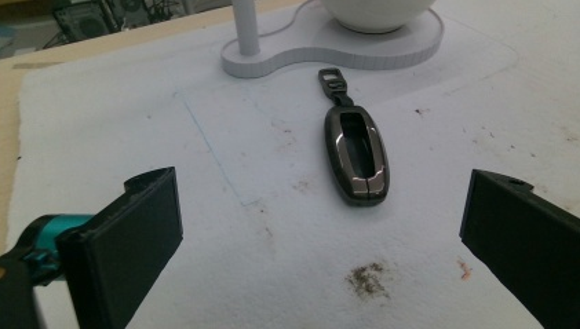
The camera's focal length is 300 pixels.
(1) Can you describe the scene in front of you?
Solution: A dark, shiny key fob case with a clip lies on a white, stained surface between my two gripper fingers. Behind it is a pale stand with a curved base, holding an upright post and a rounded white object. Some blurry dark items are visible in the background at the top left.
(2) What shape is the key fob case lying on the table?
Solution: It is an elongated oval with rounded ends.
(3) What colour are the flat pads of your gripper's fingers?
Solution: Black
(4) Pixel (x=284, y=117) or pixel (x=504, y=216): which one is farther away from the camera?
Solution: pixel (x=284, y=117)
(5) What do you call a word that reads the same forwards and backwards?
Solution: A palindrome
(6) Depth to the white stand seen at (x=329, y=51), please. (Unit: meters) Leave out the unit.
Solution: 0.300
